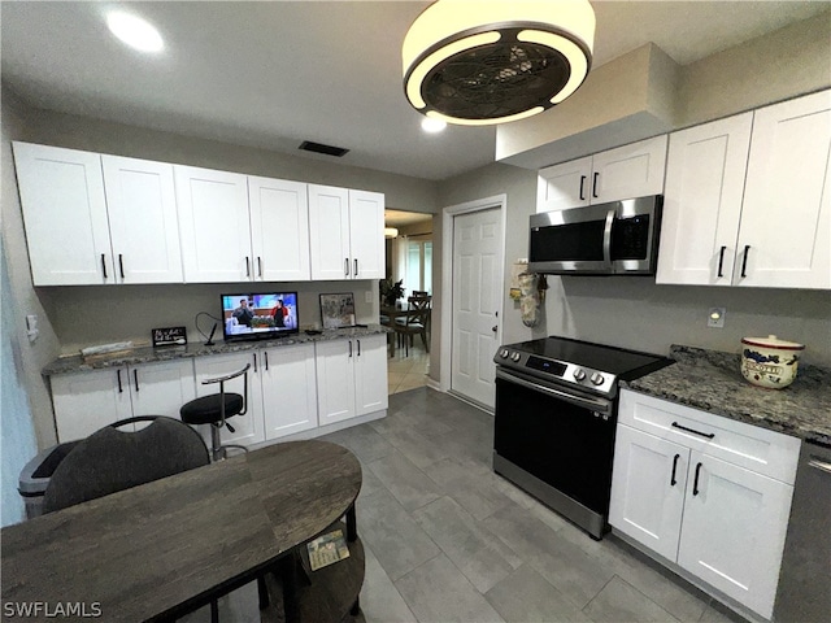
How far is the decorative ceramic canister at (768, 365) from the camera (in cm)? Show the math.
Opposite edges: (740, 351), (803, 351)
True span: about 28.9 cm
Apparent span = 803 - 740 = 63 px
Focal length: about 330 px
Depth = focal length * true span / apparent span = 330 * 28.9 / 63 = 151.4 cm
